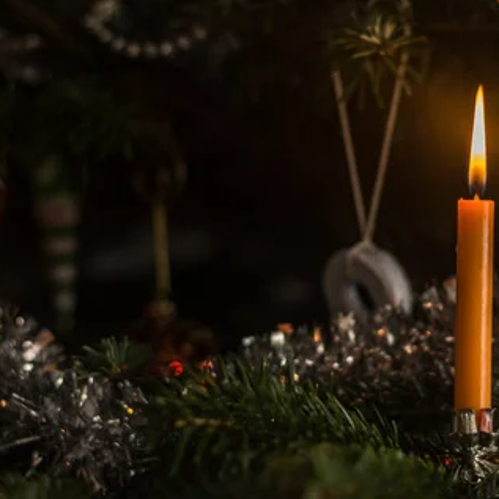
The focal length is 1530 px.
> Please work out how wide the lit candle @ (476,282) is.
0.4 inches.
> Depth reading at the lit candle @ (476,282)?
19.2 inches.
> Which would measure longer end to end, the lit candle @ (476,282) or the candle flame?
The lit candle.
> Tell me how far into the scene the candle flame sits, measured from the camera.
20.1 inches.
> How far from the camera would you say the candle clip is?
18.9 inches.
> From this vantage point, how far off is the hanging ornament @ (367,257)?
27.6 inches.
